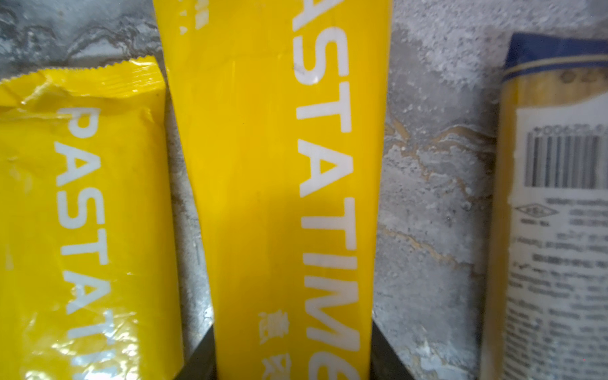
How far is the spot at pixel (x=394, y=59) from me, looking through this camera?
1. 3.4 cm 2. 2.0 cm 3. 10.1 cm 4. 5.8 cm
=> 3.
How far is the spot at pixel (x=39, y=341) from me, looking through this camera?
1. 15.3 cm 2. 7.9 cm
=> 2.
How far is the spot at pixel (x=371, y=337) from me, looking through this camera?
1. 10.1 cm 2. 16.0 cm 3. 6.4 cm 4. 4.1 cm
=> 3.
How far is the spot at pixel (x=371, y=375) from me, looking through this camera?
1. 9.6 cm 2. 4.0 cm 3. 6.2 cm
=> 3.
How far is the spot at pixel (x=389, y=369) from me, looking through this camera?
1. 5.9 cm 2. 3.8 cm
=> 1.
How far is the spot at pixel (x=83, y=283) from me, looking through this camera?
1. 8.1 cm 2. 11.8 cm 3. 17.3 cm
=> 1.
